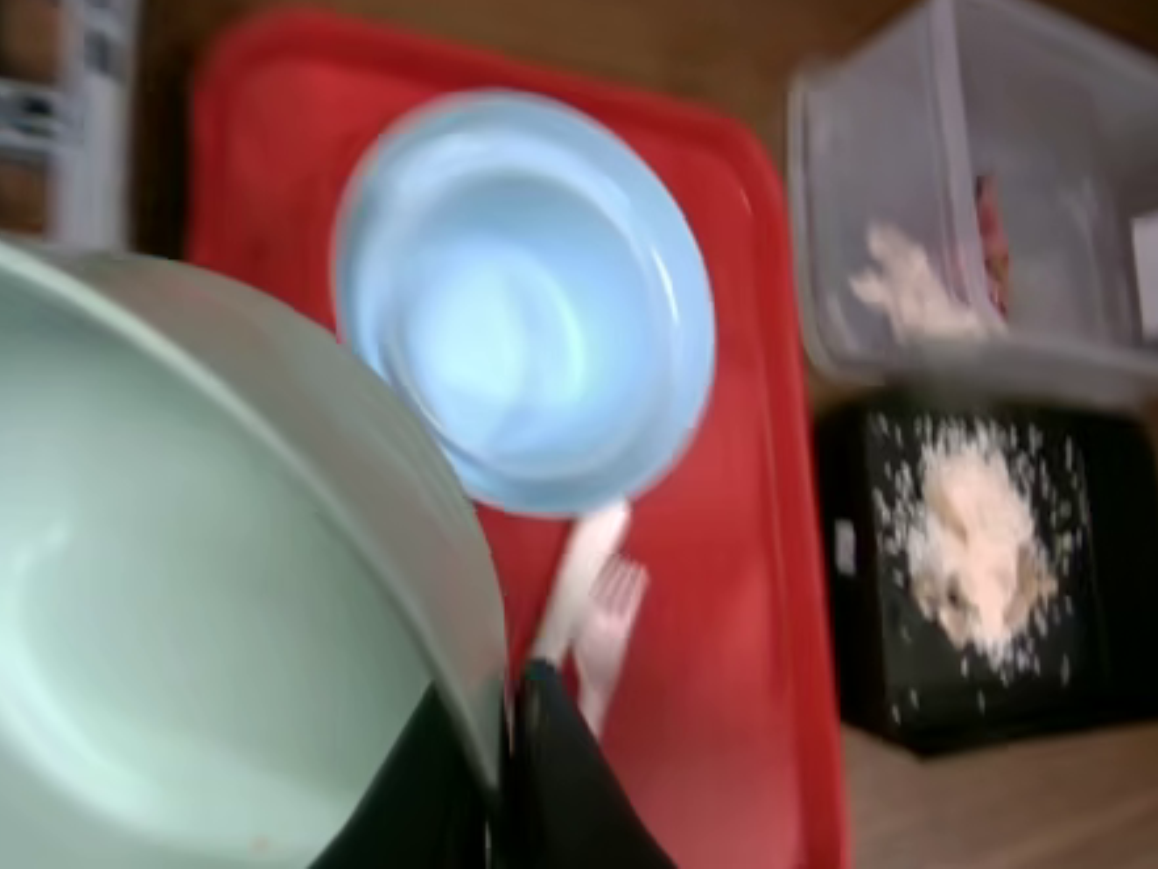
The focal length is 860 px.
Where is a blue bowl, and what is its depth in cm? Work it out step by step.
Location: (523, 305)
Opposite edges: (395, 129), (670, 467)
Apparent size = sqrt((670 - 395)**2 + (467 - 129)**2) = 436 px
Actual size ~ 18.6 cm
Depth = focal length * actual size / apparent size = 860 * 18.6 / 436 = 36.7 cm
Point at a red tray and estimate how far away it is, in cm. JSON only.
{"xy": [723, 715], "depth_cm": 39.4}
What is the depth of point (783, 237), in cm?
44.9
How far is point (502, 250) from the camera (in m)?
0.380
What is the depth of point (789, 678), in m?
0.415
